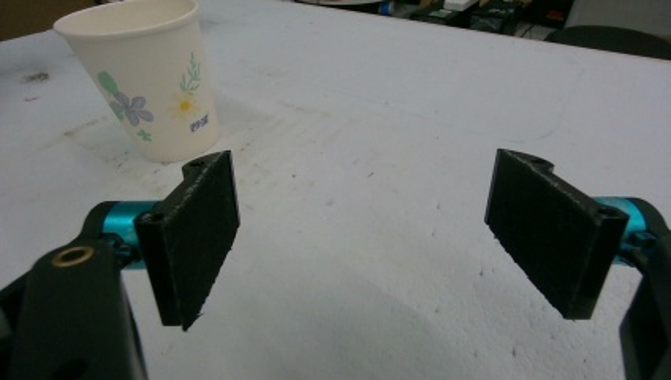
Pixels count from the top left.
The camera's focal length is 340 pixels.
Prompt: Given pixel (667, 138) and the cup at (146, 78), return the one closer to the camera.
Response: the cup at (146, 78)

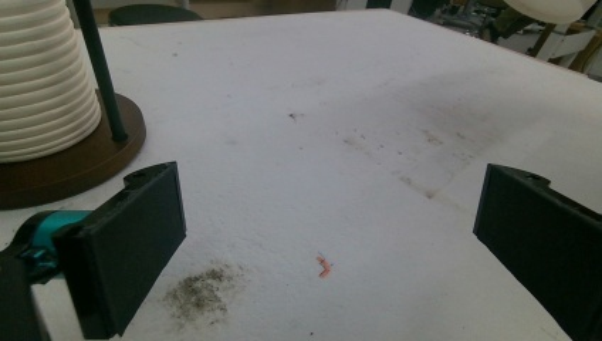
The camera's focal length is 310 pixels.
Prompt: Given pixel (97, 161) and pixel (315, 276), return the one closer to the camera.
Response: pixel (315, 276)

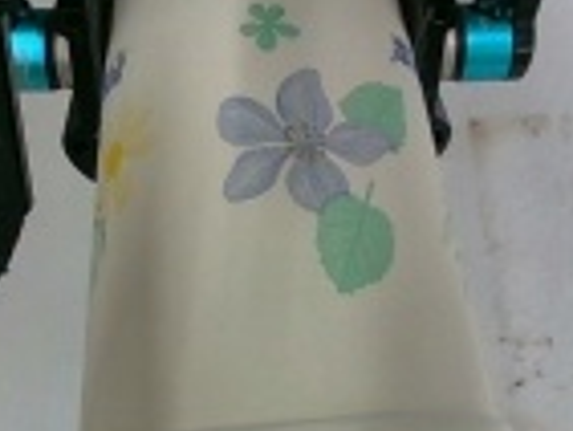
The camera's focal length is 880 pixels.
Prompt: Given pixel (217, 75) and pixel (30, 128), return the one closer to the camera.
Response: pixel (217, 75)

